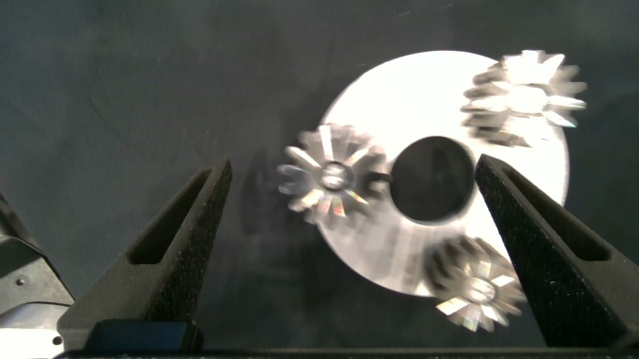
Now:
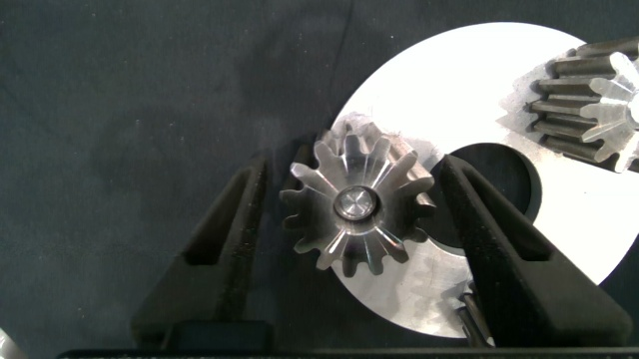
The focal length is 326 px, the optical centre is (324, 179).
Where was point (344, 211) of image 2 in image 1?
[328, 182]
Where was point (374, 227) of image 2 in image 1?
[348, 192]
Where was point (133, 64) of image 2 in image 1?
[183, 91]
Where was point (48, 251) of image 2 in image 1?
[115, 232]
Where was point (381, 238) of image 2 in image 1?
[353, 199]
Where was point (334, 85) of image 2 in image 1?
[322, 100]
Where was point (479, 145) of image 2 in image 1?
[430, 138]
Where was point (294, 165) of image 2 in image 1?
[289, 148]
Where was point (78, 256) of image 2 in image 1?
[136, 235]
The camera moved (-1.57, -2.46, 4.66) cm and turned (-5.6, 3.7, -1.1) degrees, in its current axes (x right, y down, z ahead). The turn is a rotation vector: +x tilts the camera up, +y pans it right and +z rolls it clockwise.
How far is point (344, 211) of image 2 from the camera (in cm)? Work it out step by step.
Same point in image 1: (328, 182)
Lens distortion: small
With the camera's turn undone = (328, 182) rotated by (5.6, -3.7, 1.1) degrees = (307, 150)
Parallax in y = 150 - 211 = -61 px
Pixels from centre = 150 - 179 = -29 px
Depth = (focal length * move down - pixels from centre * move ahead) / parallax = (326 * (-2.46) - (-29) * 4.66) / (-61) = (-801.96 - (-135.14)) / (-61) = -666.82 / (-61) = 10.9 cm
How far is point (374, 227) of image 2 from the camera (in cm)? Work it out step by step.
Same point in image 1: (348, 192)
Lens distortion: small
With the camera's turn undone = (348, 192) rotated by (5.6, -3.7, 1.1) degrees = (327, 160)
Parallax in y = 160 - 227 = -67 px
Pixels from centre = 160 - 179 = -19 px
Depth = (focal length * move down - pixels from centre * move ahead) / parallax = (326 * (-2.46) - (-19) * 4.66) / (-67) = (-801.96 - (-88.54)) / (-67) = -713.42 / (-67) = 10.6 cm
